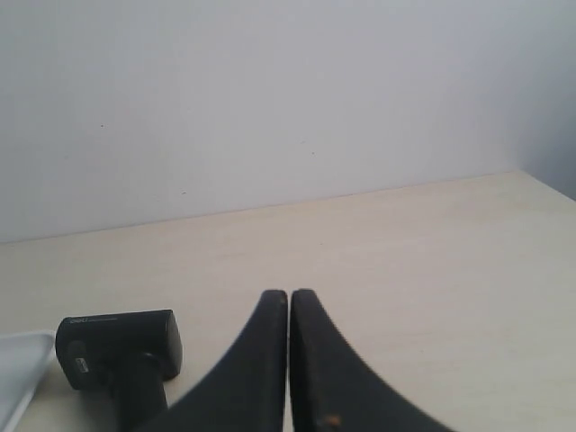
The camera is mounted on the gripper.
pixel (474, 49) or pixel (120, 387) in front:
pixel (120, 387)
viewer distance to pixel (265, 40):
60 cm
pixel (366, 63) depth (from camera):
62 cm
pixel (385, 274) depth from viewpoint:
51 cm
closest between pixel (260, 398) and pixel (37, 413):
pixel (260, 398)
